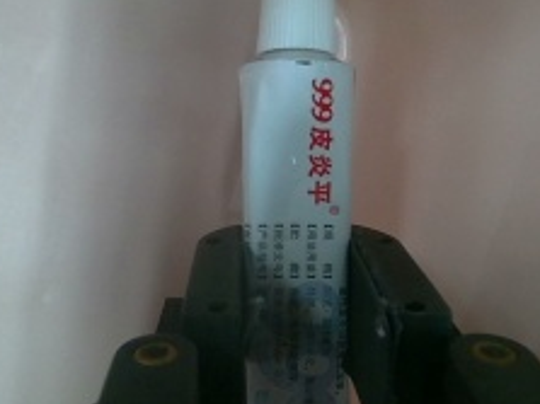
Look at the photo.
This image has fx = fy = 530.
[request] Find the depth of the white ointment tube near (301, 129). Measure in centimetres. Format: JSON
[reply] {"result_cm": 9.7}
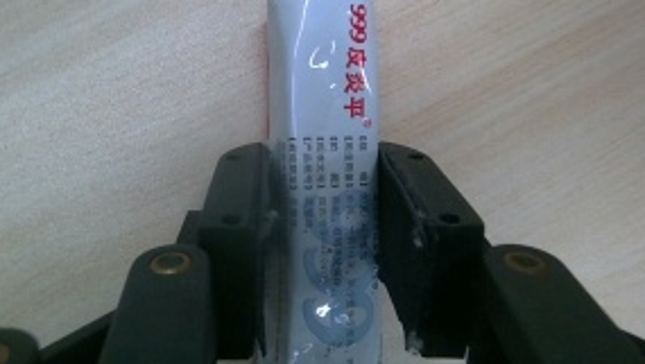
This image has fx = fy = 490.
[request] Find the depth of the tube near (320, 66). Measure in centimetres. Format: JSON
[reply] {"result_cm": 8.8}
